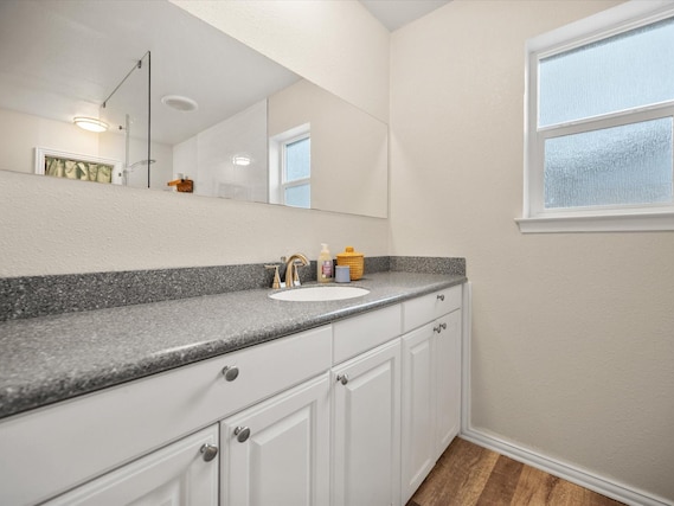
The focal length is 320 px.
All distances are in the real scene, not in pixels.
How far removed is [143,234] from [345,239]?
1024mm

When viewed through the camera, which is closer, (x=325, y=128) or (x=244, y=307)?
(x=244, y=307)

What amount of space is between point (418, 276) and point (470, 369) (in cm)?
58

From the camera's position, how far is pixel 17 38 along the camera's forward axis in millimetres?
818

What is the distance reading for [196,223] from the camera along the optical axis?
1154 mm

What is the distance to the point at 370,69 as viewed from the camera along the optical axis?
1943mm

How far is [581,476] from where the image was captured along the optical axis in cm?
140

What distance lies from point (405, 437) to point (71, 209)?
1.33m

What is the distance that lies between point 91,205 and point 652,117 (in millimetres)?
2125

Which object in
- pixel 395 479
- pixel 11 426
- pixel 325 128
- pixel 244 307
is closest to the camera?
pixel 11 426

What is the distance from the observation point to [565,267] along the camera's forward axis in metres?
1.45

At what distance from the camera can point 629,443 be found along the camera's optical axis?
4.32 feet

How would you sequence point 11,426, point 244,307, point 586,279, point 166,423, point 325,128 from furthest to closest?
point 325,128, point 586,279, point 244,307, point 166,423, point 11,426

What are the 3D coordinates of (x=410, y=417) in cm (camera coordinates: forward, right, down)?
(123, 29, 64)

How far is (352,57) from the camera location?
1806mm

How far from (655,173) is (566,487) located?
141cm

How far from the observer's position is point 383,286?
4.57ft

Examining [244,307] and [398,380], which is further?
[398,380]

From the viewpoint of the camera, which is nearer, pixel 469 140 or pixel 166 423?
pixel 166 423

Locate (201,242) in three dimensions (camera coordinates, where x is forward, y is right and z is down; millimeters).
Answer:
(1167, -494, -39)

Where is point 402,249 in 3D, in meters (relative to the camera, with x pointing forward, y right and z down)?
(2.02, 0.42, -0.02)

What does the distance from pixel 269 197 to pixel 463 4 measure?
61.1 inches

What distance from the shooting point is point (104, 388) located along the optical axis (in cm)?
49
